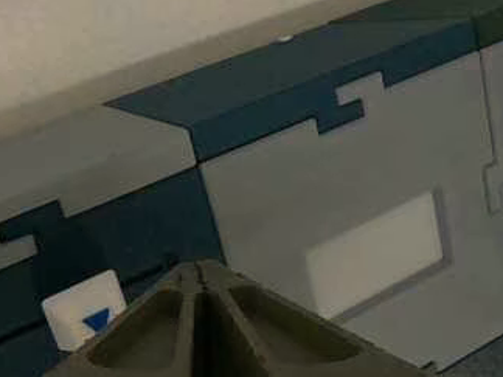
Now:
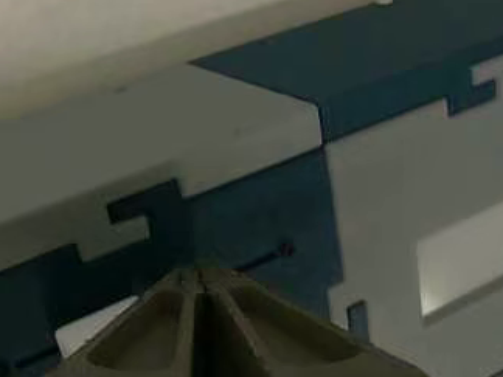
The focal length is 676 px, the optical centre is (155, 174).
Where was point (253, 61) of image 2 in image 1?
[150, 97]
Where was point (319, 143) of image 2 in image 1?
[193, 163]
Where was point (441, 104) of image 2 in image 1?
[310, 124]
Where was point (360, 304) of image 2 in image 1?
hidden
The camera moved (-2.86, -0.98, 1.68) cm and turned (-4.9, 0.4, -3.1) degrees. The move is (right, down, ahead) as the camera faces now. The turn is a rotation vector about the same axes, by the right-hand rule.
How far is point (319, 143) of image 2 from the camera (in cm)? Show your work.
Match in image 1: (193, 163)
Lens distortion: small
With the camera's turn undone = (193, 163) rotated by (4.9, -0.4, 3.1) degrees = (191, 107)
Disparity in x = 191 - 319 = -128 px
Pixels from centre = 191 - 155 = 36 px
Depth = (focal length * move right - pixels from centre * move ahead) / disparity = (676 * (-2.86) - 36 * 1.68) / (-128) = (-1933.36 - 60.48) / (-128) = -1993.84 / (-128) = 15.6 cm
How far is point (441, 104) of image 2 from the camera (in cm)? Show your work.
Match in image 1: (310, 124)
Lens distortion: small
With the camera's turn undone = (310, 124) rotated by (4.9, -0.4, 3.1) degrees = (311, 74)
Disparity in x = 311 - 441 = -130 px
Pixels from centre = 311 - 155 = 156 px
Depth = (focal length * move right - pixels from centre * move ahead) / disparity = (676 * (-2.86) - 156 * 1.68) / (-130) = (-1933.36 - 262.08) / (-130) = -2195.44 / (-130) = 16.9 cm
